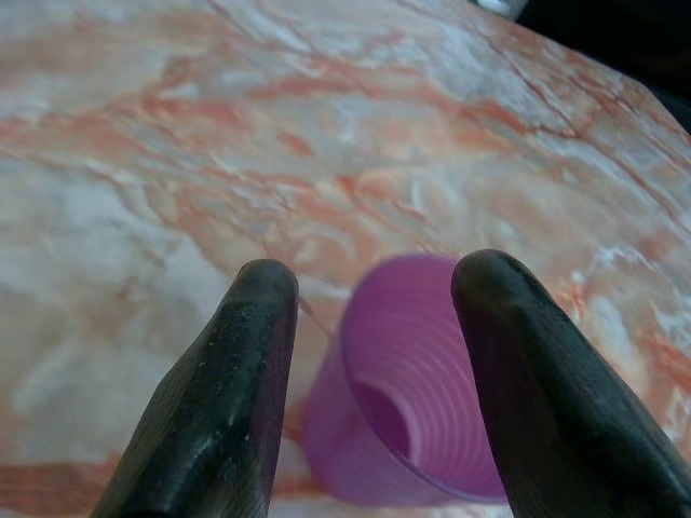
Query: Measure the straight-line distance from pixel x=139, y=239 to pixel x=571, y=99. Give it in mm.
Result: 576
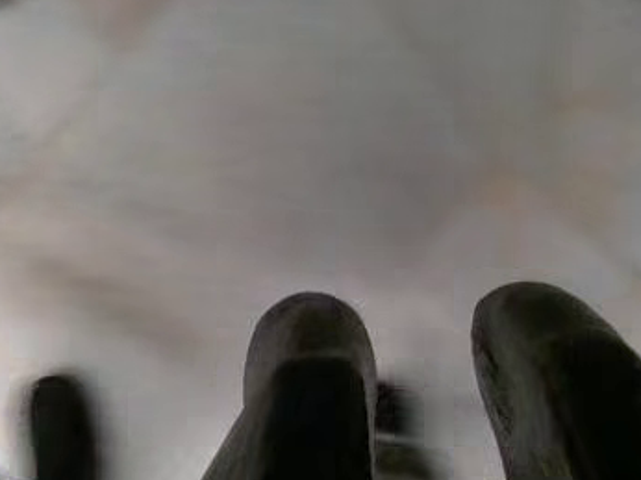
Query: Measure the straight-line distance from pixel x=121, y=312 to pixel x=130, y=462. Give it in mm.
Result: 129
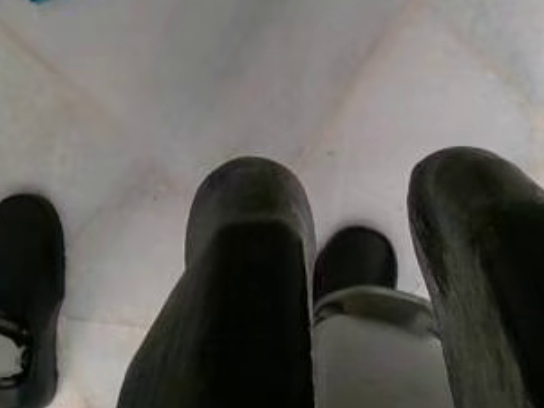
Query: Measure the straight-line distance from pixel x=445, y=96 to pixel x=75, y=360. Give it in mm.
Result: 400
